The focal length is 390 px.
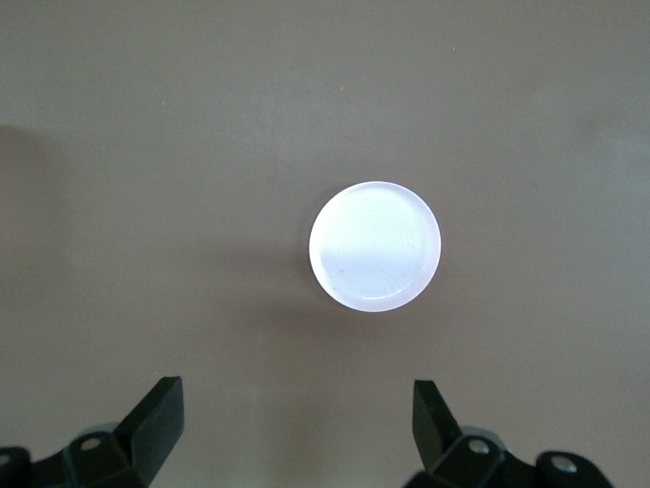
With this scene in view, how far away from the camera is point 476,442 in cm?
10.5

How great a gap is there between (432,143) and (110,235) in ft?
1.548

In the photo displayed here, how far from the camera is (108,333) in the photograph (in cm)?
57.5

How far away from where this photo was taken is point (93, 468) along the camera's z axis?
97 millimetres

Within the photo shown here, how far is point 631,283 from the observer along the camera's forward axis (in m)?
0.595

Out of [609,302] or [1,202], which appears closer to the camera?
[1,202]

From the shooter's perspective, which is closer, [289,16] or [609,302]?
[289,16]

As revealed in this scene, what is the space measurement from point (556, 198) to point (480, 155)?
0.131 metres

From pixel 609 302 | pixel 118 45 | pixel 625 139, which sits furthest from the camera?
pixel 609 302

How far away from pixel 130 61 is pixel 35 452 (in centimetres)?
59.8

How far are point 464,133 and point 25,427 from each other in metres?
0.783

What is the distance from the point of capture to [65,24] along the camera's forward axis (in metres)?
0.508

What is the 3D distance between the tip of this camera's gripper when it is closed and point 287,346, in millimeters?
437

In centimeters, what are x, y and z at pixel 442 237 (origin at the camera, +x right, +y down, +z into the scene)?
(16.7, -1.2, 57.2)

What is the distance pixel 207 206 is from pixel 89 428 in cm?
39.1

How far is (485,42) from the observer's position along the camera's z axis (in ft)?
1.741

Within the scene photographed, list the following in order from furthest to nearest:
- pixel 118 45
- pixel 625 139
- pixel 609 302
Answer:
pixel 609 302
pixel 625 139
pixel 118 45

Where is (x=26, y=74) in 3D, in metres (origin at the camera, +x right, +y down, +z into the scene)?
(-0.397, -0.226, 0.515)

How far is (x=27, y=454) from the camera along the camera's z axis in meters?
0.113

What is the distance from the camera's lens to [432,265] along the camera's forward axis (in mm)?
563

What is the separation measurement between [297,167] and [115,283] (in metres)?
0.311

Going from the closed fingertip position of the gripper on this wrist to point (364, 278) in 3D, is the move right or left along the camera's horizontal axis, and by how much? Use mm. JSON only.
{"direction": "right", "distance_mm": 64}

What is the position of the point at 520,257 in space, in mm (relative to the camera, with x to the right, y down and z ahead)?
(287, 18, 581)

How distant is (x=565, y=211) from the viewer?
0.573m

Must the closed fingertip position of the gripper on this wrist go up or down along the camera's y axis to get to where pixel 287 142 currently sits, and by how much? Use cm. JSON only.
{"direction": "up", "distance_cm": 20.1}

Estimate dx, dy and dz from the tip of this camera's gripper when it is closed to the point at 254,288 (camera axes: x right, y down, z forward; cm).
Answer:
(-9.5, 0.2, 40.9)

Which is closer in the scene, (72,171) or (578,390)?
(72,171)
